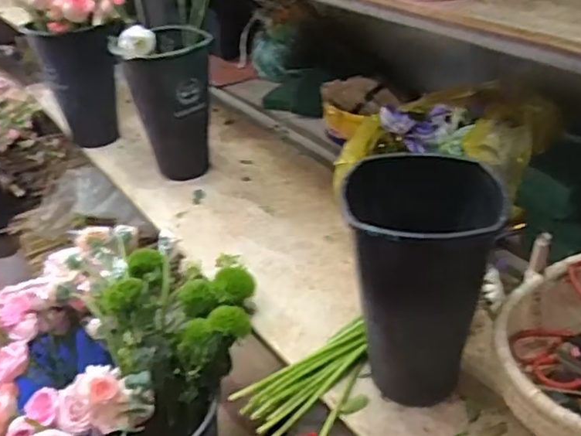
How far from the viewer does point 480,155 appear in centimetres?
112.5

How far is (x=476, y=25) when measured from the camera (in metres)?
0.944

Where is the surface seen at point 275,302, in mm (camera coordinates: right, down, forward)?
(-25, 143, 1016)

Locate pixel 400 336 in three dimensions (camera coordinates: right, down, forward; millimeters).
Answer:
(134, 144, 723)

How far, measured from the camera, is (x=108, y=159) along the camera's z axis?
1.513 metres

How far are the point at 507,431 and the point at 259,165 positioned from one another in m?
0.881

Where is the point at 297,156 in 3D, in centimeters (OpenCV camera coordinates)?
(1.8, -15.1, 147.2)

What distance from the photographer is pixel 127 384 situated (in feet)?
3.061

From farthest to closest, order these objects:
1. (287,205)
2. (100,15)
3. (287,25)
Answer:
(287,25) > (100,15) > (287,205)

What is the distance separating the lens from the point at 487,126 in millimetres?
1141

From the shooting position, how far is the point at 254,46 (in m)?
1.939

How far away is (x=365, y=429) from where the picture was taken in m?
0.772

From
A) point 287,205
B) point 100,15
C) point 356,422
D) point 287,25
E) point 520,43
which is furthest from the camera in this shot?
point 287,25

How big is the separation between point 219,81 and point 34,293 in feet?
3.702

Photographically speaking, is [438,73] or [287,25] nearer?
[438,73]

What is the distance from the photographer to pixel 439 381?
78.9 centimetres

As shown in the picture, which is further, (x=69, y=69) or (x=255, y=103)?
(x=255, y=103)

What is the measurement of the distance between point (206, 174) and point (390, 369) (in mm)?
802

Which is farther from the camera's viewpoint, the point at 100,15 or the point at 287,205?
the point at 100,15

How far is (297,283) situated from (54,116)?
128.5cm

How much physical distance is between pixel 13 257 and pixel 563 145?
47.63 inches

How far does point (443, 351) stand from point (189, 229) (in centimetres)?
64.8

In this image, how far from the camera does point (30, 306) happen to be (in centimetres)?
110.5
